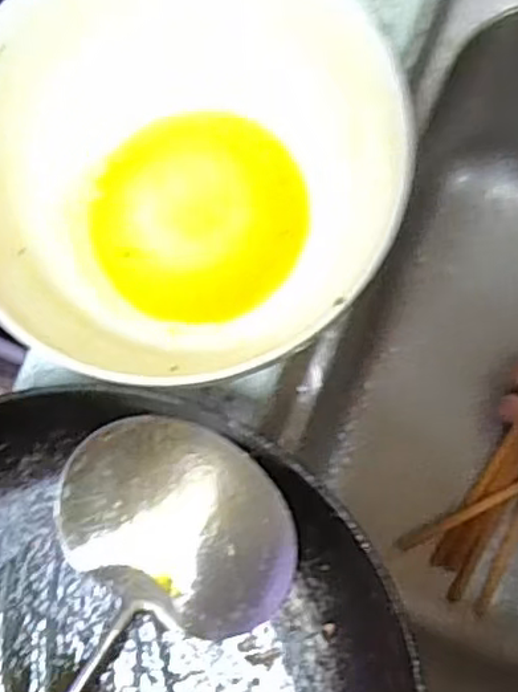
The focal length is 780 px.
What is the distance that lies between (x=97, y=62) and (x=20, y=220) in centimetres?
7.5

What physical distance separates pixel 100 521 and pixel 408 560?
275 mm

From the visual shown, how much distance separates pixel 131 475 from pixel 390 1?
0.26 m

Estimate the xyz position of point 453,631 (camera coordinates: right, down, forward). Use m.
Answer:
(0.135, 0.198, 0.528)

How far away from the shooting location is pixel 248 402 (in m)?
0.36

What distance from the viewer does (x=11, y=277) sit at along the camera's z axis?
1.079 ft

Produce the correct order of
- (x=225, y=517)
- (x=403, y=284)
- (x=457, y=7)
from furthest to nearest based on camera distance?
(x=403, y=284), (x=457, y=7), (x=225, y=517)

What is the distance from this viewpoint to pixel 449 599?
534 mm

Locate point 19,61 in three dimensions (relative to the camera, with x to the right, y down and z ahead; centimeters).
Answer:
(-9.7, -11.4, 32.1)

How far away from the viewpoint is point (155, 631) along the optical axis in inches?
13.28

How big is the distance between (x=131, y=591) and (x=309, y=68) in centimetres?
23.6

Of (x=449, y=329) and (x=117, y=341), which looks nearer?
(x=117, y=341)

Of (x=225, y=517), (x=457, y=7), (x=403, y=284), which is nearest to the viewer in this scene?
(x=225, y=517)

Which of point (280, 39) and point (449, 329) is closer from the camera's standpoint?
point (280, 39)

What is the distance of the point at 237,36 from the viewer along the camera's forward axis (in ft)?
1.09

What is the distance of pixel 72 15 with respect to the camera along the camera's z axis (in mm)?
323

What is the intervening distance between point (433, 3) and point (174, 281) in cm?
19.5

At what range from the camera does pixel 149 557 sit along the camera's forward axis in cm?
33.8

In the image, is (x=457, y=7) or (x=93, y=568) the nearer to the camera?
(x=93, y=568)

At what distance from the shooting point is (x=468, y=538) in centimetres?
54.5

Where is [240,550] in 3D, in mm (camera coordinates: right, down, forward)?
(-8, 88, 330)

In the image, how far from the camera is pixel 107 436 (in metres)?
0.33

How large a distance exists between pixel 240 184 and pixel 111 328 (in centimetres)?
9.1
